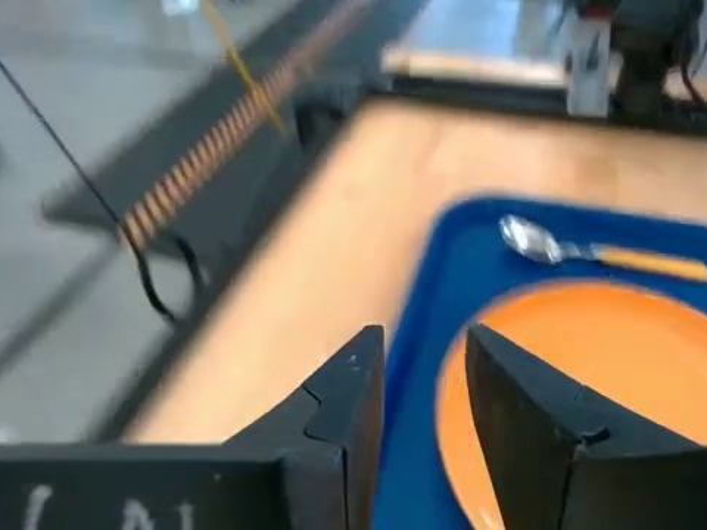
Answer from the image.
gap fingertips the handle: 16.7 inches.
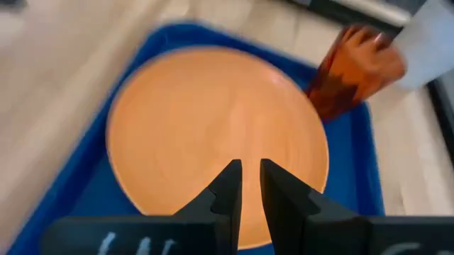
gap fingertips the plate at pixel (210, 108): 7.6 inches.
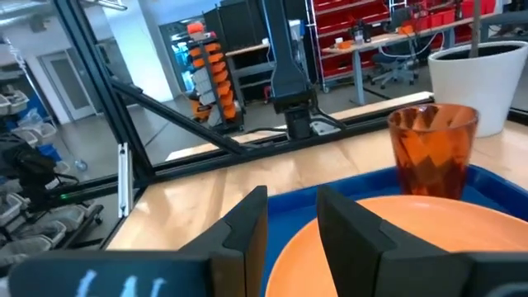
gap fingertips the plate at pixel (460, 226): 9.4 inches.
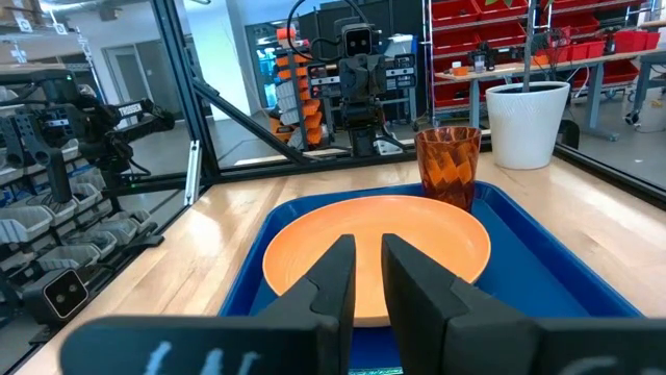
gap fingertips the plate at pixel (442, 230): 12.8 inches.
